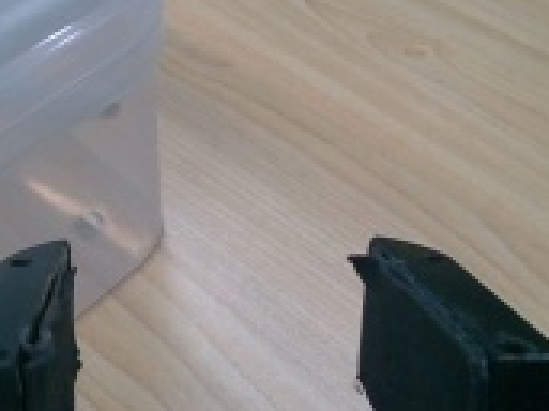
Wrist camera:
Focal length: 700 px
The spot at <1, 123> appears at a camera distance of 15.4 centimetres.
The range from the camera to the spot at <178, 142> is 29.3 centimetres.
The spot at <239, 126> appears at a camera distance of 30.1 centimetres.
